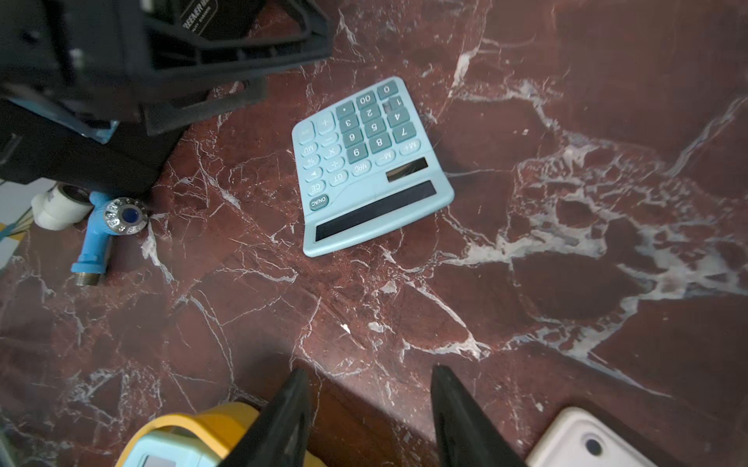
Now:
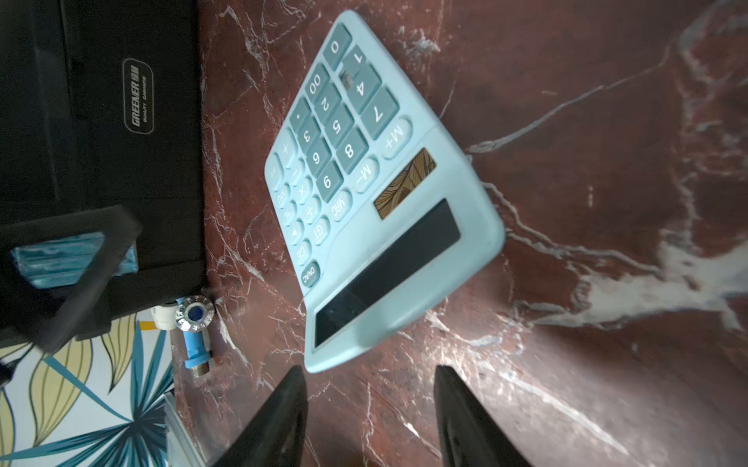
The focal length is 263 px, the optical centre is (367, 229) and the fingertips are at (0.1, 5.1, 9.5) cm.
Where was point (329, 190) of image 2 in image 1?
[356, 157]
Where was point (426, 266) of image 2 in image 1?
[411, 204]
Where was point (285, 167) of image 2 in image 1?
[319, 133]
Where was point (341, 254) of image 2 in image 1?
[352, 194]
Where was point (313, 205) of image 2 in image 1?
[339, 162]
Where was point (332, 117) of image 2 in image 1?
[372, 121]
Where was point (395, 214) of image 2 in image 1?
[399, 181]
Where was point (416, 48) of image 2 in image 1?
[425, 116]
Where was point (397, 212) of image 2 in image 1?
[400, 180]
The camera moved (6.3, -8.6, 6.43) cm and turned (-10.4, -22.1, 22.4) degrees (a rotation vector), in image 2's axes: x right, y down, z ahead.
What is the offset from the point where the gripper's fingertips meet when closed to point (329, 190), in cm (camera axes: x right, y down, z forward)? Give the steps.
Same point in image 1: (356, 157)
Lens distortion: small
Without the rotation = (356, 157) rotated by (10.4, 22.1, -22.4) degrees = (421, 89)
Parallax in y = 89 − 190 = -101 px
Pixels from centre = 89 − 229 = -140 px
Depth = (focal length × move down − pixels from centre × move ahead) ÷ parallax = (263 × (-8.6) − (-140) × 6.43) ÷ (-101) = (-2261.8 − (-900.2)) ÷ (-101) = -1361.6 ÷ (-101) = 13.5 cm
Right of the camera = (x − centre x) × depth ÷ focal length = (329 − 367) × 13.5 ÷ 263 = -2.0 cm
Down from the camera = (y − centre y) × depth ÷ focal length = (190 − 229) × 13.5 ÷ 263 = -2.0 cm
From the fingertips = (right, down, depth) − fingertips = (-2.0, -2.0, 13.5) − (0.1, 5.1, 9.5) = (-2.1, -7.1, 4.0) cm
Between the fingers? no
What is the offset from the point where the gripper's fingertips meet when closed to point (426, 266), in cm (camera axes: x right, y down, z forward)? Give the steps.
Same point in image 1: (411, 204)
Lens distortion: small
Without the rotation = (411, 204) rotated by (10.4, 22.1, -22.4) degrees = (504, 107)
Parallax in y = 107 − 266 = -159 px
Pixels from centre = 107 − 229 = -122 px
Depth = (focal length × move down − pixels from centre × move ahead) ÷ parallax = (263 × (-8.6) − (-122) × 6.43) ÷ (-159) = (-2261.8 − (-784.46)) ÷ (-159) = -1477.34 ÷ (-159) = 9.3 cm
Right of the camera = (x − centre x) × depth ÷ focal length = (426 − 367) × 9.3 ÷ 263 = 2.1 cm
Down from the camera = (y − centre y) × depth ÷ focal length = (266 − 229) × 9.3 ÷ 263 = 1.3 cm
From the fingertips = (right, down, depth) − fingertips = (2.1, 1.3, 9.3) − (0.1, 5.1, 9.5) = (2.0, -3.8, -0.2) cm
Between the fingers? no
